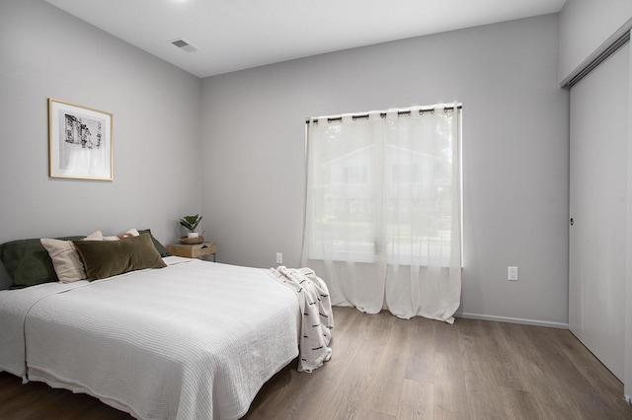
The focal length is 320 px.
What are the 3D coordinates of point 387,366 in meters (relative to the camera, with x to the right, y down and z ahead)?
(0.49, 1.08, 2.24)

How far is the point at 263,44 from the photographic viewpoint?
339 cm

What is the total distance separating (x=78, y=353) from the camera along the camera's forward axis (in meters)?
1.69

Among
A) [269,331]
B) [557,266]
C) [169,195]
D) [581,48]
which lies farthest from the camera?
[169,195]

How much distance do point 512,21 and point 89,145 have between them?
13.2 ft

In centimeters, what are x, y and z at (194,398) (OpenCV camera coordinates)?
(-51, 78, 134)

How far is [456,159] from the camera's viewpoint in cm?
307

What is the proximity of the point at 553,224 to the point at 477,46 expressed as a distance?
1771mm

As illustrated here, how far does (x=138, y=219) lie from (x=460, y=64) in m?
3.61

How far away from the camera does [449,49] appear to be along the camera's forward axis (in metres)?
3.13

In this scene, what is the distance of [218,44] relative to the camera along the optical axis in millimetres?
3375

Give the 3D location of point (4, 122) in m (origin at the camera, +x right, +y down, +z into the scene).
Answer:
(-2.30, -0.65, 2.39)

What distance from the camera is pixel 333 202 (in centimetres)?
357

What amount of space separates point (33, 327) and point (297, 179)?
2586 mm

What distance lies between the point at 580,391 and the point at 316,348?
1.60 metres

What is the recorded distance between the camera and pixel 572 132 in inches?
108

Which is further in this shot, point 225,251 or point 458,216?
point 225,251

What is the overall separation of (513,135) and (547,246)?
1046 millimetres

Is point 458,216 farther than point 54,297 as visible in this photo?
Yes

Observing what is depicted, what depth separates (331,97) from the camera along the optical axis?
3.60 metres

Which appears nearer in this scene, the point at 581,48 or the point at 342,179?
the point at 581,48

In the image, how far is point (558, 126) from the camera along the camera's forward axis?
2836 mm

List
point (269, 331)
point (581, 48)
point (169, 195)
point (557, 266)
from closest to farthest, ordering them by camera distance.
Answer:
point (269, 331) < point (581, 48) < point (557, 266) < point (169, 195)
